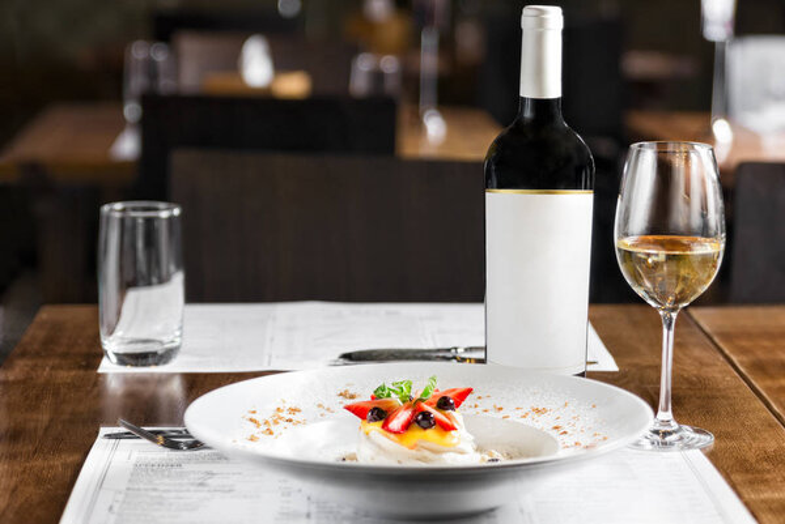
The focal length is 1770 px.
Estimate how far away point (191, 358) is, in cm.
142.2
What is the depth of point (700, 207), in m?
1.223
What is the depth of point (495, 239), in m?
1.280
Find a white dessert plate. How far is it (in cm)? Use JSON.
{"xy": [491, 413], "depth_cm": 118.6}
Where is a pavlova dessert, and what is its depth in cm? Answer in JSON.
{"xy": [415, 426], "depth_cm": 108.7}
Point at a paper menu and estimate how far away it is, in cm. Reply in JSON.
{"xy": [322, 333], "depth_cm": 150.0}
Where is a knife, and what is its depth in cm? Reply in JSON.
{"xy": [416, 354], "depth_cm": 141.2}
